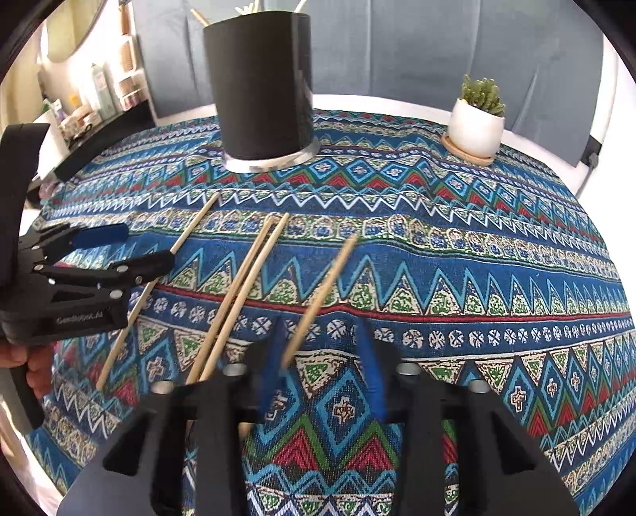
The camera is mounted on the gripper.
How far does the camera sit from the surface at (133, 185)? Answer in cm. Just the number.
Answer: 24.8
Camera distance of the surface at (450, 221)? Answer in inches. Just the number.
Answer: 7.1
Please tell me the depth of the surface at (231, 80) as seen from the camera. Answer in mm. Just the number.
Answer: 162
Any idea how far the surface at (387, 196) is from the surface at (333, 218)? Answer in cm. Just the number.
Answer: 5.3
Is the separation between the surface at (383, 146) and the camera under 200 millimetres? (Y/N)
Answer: N
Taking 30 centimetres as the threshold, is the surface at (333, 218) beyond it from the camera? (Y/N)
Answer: N
